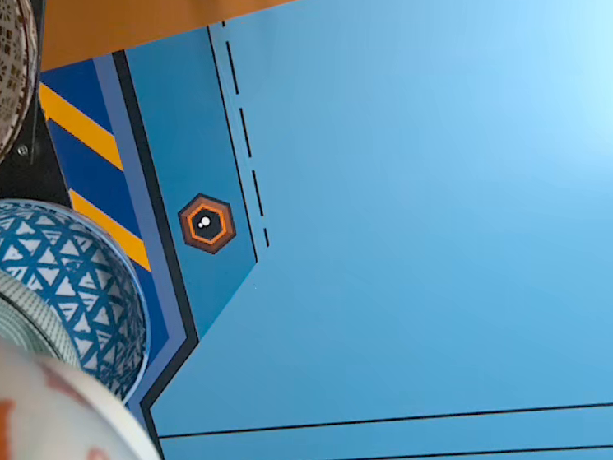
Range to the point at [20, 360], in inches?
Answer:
Roughly 2.5 inches.
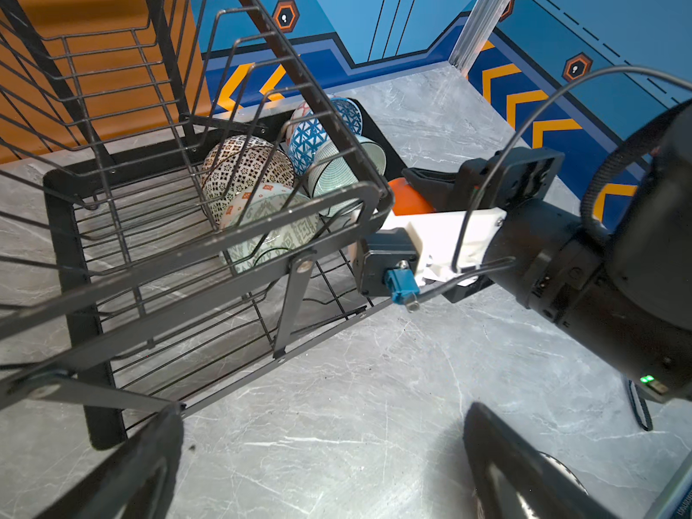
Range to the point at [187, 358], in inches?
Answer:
Roughly 12.2 inches.
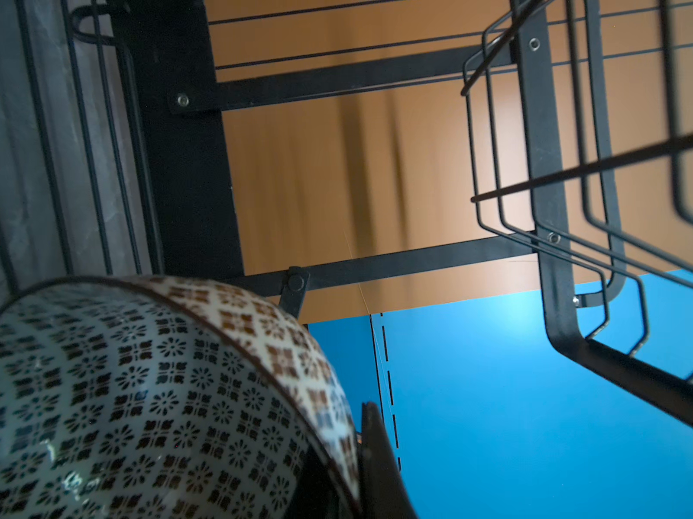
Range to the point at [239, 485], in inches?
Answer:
Roughly 4.4 inches.
